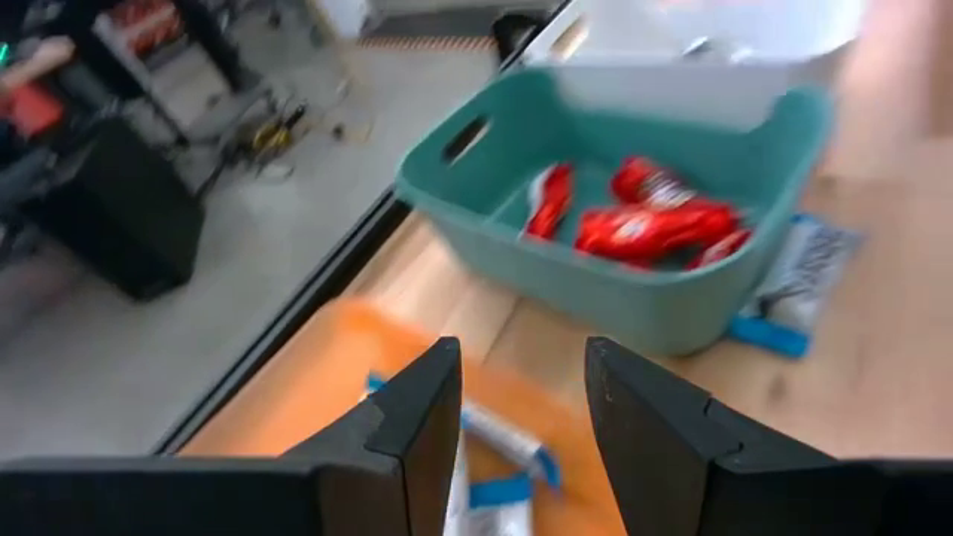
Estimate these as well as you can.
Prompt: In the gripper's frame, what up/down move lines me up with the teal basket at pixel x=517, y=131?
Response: up by 3.2 centimetres

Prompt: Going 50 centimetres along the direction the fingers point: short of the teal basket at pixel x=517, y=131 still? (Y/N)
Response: N

